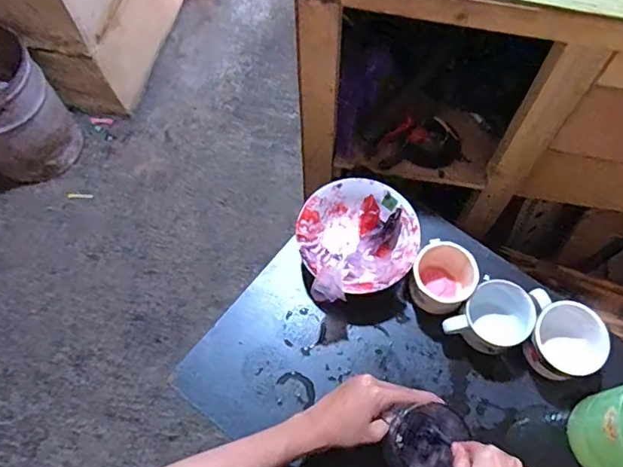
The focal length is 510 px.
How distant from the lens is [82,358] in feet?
4.482

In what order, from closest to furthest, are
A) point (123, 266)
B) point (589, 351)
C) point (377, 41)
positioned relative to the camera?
point (589, 351)
point (377, 41)
point (123, 266)

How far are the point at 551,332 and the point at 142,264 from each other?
1141 millimetres

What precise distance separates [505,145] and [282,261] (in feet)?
1.131

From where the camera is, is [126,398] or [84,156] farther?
[84,156]

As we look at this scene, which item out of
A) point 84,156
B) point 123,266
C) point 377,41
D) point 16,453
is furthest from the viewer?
point 84,156

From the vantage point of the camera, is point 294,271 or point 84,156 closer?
point 294,271

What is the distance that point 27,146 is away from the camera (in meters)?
1.473

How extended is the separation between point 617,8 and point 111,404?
1332 millimetres

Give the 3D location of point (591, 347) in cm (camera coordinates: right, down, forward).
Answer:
(33.9, 13.8, 58.3)

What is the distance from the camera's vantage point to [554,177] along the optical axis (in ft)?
2.420

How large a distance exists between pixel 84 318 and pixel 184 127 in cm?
63.8

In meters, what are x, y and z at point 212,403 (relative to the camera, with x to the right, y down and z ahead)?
(-0.116, 0.202, 0.609)

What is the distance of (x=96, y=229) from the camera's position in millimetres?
1520

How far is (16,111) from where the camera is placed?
4.534ft

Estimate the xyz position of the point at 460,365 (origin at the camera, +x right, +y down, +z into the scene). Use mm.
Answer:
(189, 167, 623)

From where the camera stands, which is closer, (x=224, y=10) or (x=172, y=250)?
(x=172, y=250)

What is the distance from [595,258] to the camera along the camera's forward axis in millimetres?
926

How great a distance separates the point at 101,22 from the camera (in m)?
1.502

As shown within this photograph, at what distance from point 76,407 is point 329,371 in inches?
37.68

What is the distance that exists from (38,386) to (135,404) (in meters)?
0.254

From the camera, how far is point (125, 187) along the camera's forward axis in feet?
5.170

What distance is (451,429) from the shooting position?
531mm
